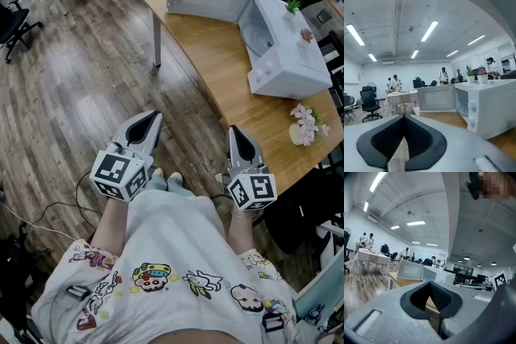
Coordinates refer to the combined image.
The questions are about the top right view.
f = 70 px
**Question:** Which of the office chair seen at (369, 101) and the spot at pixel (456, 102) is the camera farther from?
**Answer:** office chair seen at (369, 101)

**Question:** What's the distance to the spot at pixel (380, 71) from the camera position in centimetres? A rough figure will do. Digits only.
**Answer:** 457

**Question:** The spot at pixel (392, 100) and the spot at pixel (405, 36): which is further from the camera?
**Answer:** spot at pixel (405, 36)

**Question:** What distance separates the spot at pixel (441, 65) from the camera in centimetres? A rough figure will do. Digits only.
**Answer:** 619

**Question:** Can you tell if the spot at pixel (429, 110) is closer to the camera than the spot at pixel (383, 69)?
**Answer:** yep

